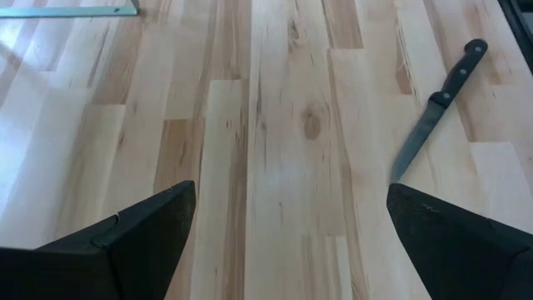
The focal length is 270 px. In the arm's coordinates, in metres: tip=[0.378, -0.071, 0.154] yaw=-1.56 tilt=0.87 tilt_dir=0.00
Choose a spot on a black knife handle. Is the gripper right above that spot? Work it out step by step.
Black knife handle: at (476, 47)
Spot straight below the gripper: (279, 256)
Offset right in the image ≈ 0.227 m
Offset up in the image ≈ 0.216 m
Image right, in the arm's axes = (cos(yaw), sin(yaw)) = (cos(-1.56), sin(-1.56)) = (0.011, -1.000)
Image up, in the arm's axes = (-sin(yaw), cos(yaw)) = (1.000, 0.011)
Move = offset right * image right + offset up * image up = 0.227 * (0.011, -1.000) + 0.216 * (1.000, 0.011) = (0.218, -0.225) m
Target = tip + move = (0.378, -0.071) + (0.218, -0.225) = (0.596, -0.296) m
Distance to move = sqrt(0.218^2 + (-0.225)^2) = 0.313 m
Lined up (within 0.02 m)? 0.313 >= 0.02, so no
